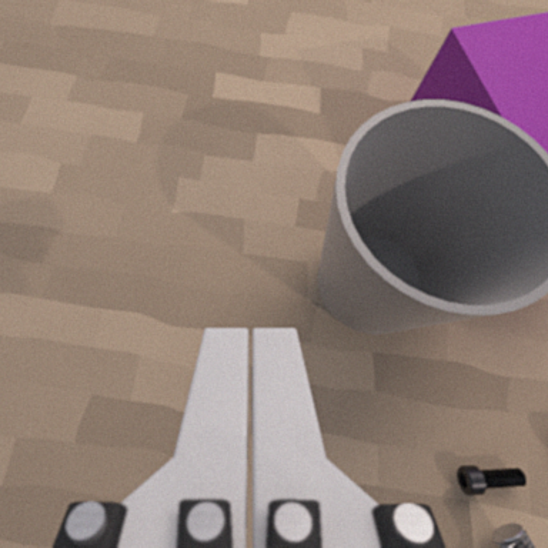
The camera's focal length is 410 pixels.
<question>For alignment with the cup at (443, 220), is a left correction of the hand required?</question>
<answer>No.</answer>
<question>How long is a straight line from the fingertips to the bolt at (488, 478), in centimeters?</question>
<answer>Approx. 16.2 cm.</answer>
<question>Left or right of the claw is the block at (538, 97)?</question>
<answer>Right.</answer>
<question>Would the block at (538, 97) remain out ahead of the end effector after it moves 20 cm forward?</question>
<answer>No.</answer>
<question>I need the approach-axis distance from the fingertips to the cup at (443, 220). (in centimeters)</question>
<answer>Approx. 11.2 cm.</answer>
